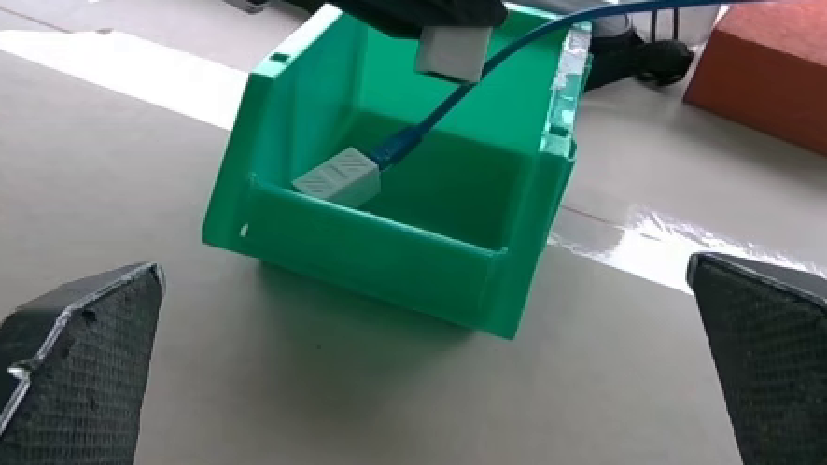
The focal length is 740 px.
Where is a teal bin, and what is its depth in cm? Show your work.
Location: (448, 243)
Edge pixels: (245, 90), (562, 189)
Apparent size = √((562 − 245)² + (189 − 90)²) = 332 px
Physical size ≈ 11.2 cm
Distance from the camera = focal length × physical size ÷ apparent size = 740 × 11.2 ÷ 332 = 25.0 cm
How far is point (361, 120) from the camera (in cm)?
38.8
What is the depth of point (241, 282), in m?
0.287
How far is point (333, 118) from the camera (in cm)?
35.0
